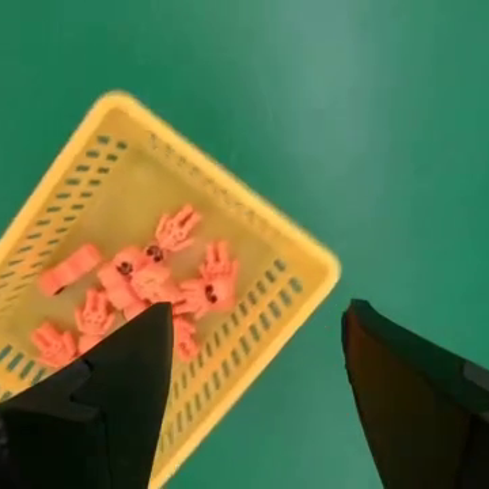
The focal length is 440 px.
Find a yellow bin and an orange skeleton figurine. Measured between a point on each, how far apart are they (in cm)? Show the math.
Yellow bin: at (129, 170), depth: about 20.9 cm
Orange skeleton figurine: at (55, 341), depth: about 22.2 cm
Gap across the image: about 9.3 cm
Depth gap = 22.2 - 20.9 = 1.3 cm
Straight-line distance = sqrt(gap across the image^2 + depth gap^2) = sqrt(9.3^2 + 1.3^2) = 9.4 cm
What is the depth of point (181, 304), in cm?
21.7
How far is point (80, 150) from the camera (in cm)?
16.2
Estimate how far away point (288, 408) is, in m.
0.25
